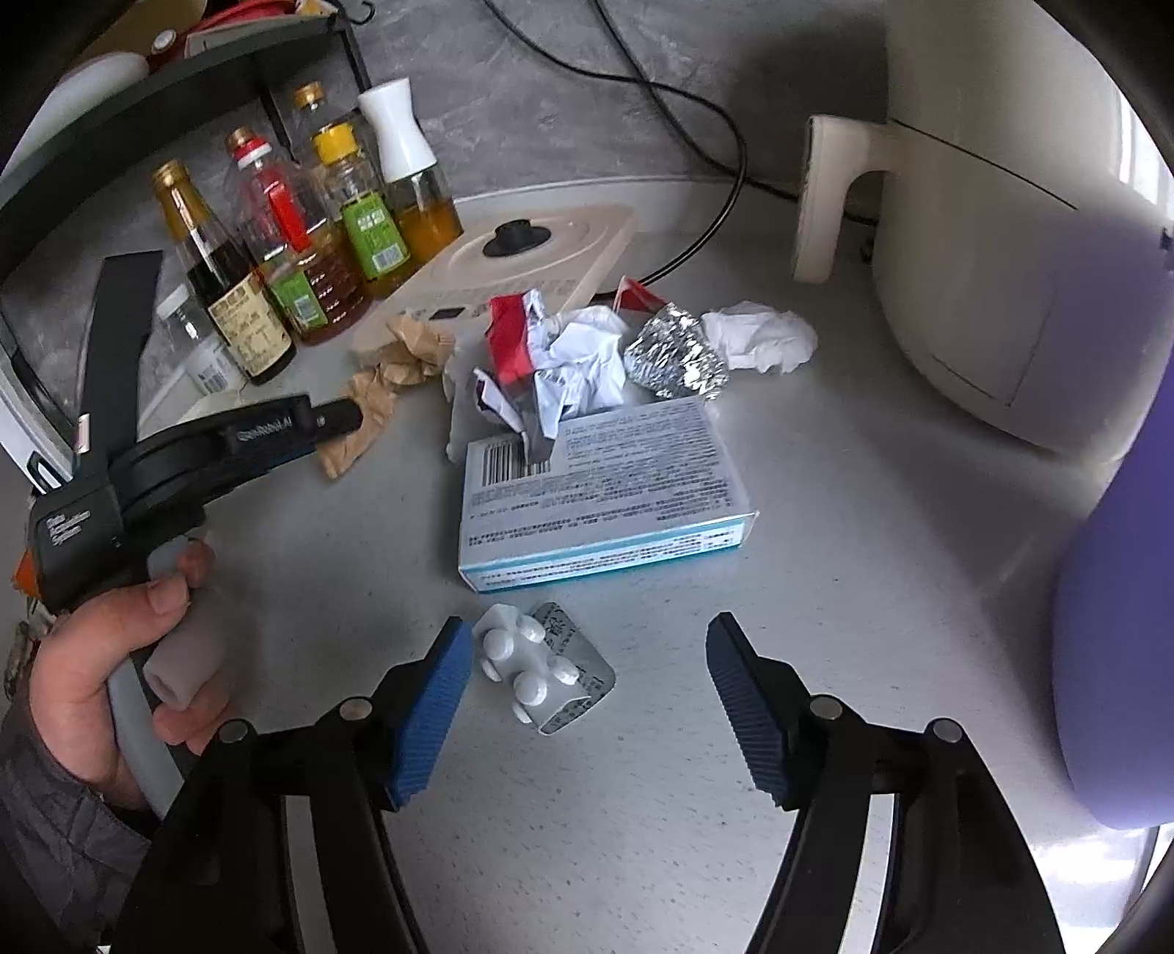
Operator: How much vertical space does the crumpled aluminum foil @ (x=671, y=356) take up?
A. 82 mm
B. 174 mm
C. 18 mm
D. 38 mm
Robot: D
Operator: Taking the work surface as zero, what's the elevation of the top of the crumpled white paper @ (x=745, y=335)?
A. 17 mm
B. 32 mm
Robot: B
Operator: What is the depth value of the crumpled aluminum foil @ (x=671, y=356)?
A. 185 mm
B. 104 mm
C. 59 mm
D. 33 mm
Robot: A
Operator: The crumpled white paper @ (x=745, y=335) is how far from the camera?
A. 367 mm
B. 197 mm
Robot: B
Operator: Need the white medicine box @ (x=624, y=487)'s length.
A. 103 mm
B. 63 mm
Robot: A
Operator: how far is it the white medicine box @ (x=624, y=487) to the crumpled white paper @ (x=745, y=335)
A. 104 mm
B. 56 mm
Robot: A
